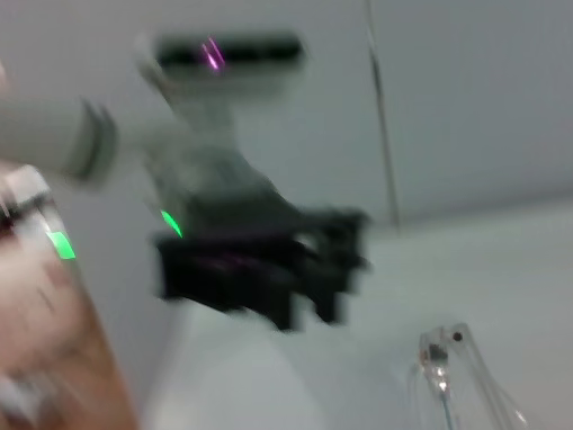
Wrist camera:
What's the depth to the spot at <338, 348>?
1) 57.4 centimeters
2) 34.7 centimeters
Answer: 1
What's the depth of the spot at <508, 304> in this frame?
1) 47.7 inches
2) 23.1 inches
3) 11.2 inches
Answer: 2
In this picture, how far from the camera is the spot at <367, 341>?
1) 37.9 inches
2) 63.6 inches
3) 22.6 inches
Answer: 3
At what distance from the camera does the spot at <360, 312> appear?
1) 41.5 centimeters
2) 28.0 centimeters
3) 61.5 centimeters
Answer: 3
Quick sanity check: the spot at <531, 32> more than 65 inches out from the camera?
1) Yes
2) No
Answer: 2
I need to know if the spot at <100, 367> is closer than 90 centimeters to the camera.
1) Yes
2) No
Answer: 2
